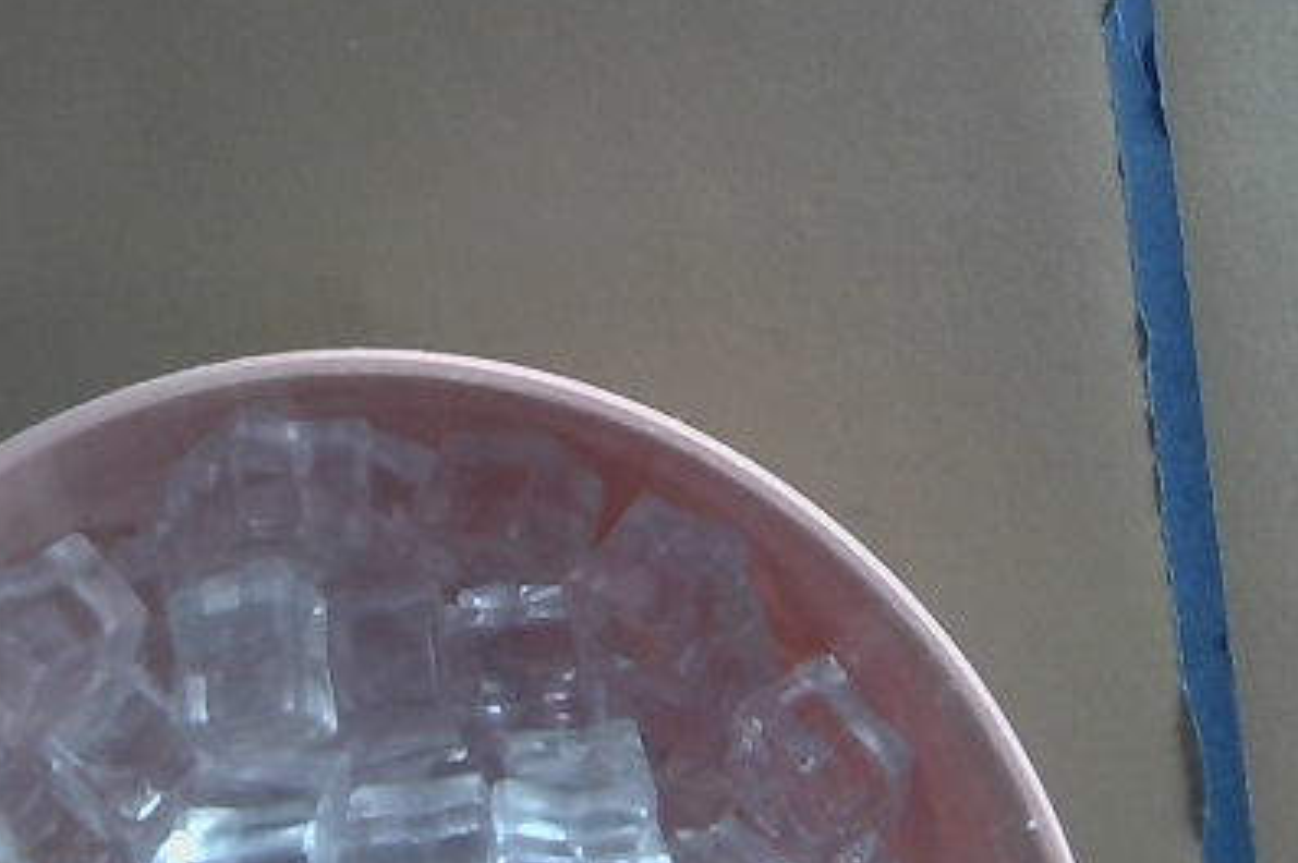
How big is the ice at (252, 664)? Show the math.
Real span ≈ 2.8 cm
Edge pixels: (248, 564), (256, 737)
Span in the image = √((256 − 248)² + (737 − 564)²) = 173 px
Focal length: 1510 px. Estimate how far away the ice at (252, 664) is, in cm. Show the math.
Depth = focal length × real span ÷ span in the image = 1510 × 2.8 ÷ 173 = 24.4 cm
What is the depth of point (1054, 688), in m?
0.298
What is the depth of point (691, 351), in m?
0.305
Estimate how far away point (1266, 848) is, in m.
0.294
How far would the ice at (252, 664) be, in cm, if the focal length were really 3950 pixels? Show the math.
Depth = focal length × real span ÷ span in the image = 3950 × 2.8 ÷ 173 = 63.9 cm
